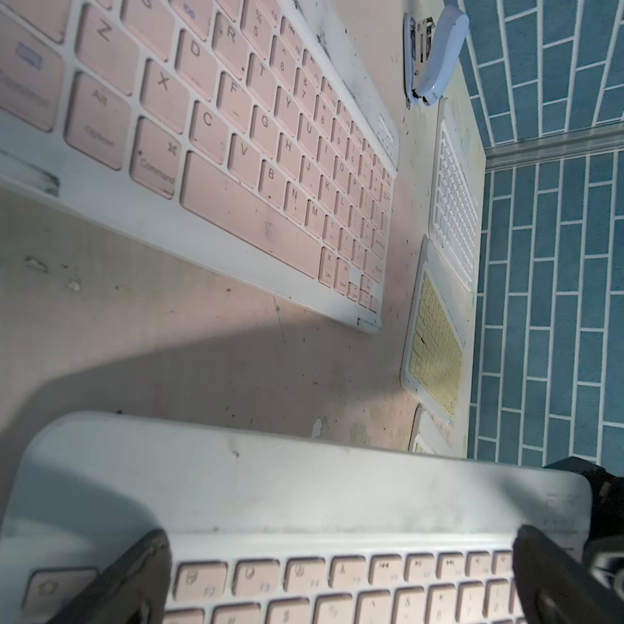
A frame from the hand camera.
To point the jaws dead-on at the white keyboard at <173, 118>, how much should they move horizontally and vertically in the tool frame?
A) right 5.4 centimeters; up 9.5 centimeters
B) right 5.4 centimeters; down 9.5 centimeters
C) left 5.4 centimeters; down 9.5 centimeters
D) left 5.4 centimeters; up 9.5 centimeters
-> D
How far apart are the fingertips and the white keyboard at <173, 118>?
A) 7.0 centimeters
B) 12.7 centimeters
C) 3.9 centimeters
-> B
